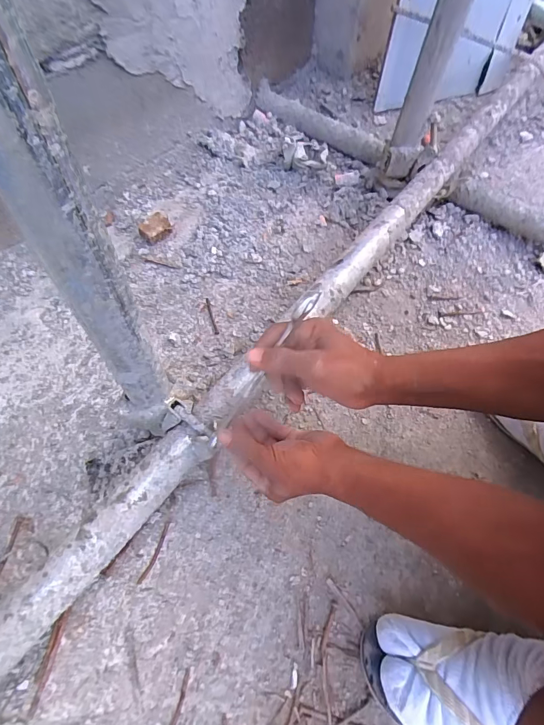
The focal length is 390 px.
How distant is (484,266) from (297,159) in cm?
40.9

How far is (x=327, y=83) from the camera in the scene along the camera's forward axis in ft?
3.243

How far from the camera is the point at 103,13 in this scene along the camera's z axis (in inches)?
21.30

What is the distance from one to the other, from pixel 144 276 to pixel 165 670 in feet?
1.800

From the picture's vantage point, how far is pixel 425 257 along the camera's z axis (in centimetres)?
73.2

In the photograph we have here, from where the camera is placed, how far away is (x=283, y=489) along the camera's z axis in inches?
15.49

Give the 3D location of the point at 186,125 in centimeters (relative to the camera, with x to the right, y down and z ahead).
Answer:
(-16.7, -46.5, 77.3)

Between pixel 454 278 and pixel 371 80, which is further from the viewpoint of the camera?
pixel 371 80

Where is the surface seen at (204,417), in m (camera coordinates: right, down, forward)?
(-0.077, 0.062, 0.446)

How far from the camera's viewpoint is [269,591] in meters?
0.461

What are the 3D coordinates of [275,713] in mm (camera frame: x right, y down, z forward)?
(3, 362, 406)

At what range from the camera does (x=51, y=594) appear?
358mm

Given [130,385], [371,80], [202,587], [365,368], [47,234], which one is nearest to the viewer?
[47,234]

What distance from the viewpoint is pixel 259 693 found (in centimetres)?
41.4

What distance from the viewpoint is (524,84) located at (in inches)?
34.23

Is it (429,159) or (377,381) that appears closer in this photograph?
(377,381)

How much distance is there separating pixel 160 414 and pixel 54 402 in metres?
0.215

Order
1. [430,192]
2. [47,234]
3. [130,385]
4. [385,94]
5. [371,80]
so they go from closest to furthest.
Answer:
1. [47,234]
2. [130,385]
3. [430,192]
4. [385,94]
5. [371,80]

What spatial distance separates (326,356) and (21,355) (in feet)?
1.619

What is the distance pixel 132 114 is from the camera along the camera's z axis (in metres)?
0.674

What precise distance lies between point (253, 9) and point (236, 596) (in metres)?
0.977

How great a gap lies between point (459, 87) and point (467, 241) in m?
0.568
